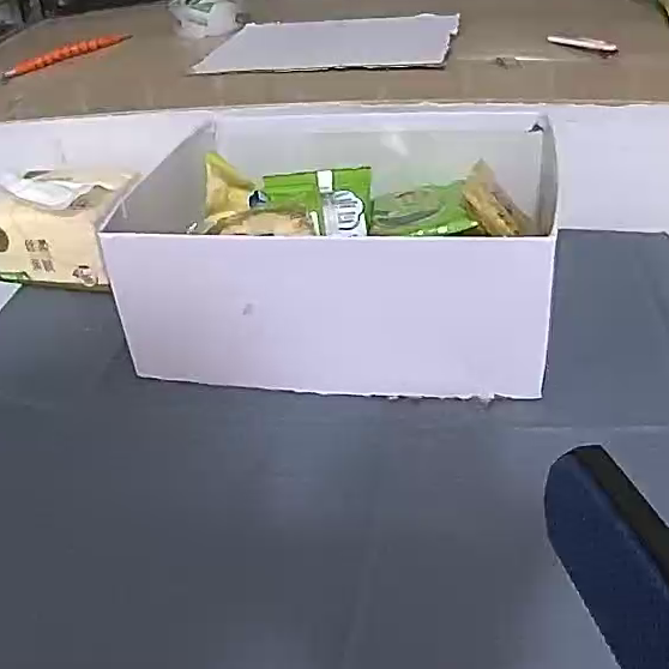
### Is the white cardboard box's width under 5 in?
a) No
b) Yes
a) No

